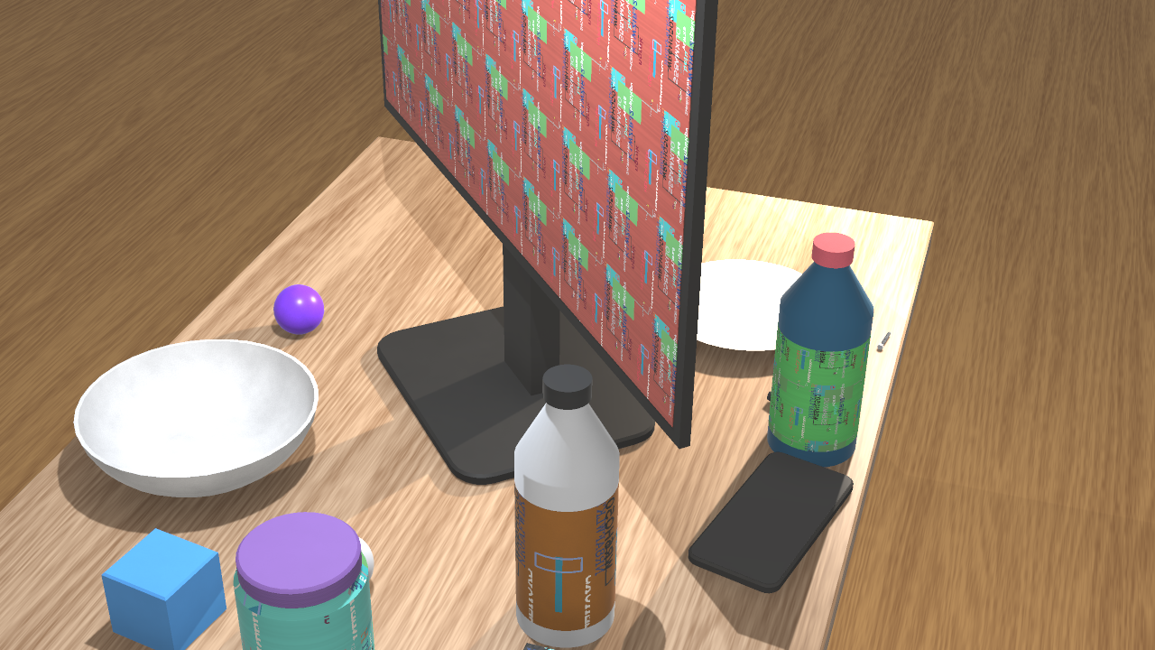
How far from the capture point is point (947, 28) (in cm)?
448.6

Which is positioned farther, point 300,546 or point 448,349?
point 448,349

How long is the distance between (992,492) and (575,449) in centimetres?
187.3

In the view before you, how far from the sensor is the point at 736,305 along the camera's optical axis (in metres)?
1.361

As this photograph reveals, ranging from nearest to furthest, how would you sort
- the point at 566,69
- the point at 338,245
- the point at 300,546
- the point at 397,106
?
the point at 300,546, the point at 566,69, the point at 397,106, the point at 338,245

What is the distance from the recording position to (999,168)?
3712mm

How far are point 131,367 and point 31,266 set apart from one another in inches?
87.74

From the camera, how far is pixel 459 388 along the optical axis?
4.056ft

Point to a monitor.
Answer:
(566, 205)

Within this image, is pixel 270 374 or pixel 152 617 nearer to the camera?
pixel 152 617

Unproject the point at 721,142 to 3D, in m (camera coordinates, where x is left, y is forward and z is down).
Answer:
(-0.359, 3.818, -0.455)

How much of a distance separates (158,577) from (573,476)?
0.278m

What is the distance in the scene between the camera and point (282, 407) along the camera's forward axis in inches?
47.13

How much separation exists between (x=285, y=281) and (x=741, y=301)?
1.357ft

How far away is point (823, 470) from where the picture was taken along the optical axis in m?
1.153

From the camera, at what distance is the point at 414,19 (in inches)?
49.55

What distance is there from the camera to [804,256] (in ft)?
4.739

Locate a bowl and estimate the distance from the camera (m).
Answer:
[197, 416], 1.208 m

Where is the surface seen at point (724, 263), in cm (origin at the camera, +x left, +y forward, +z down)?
(-13.4, 140.1, -5.7)
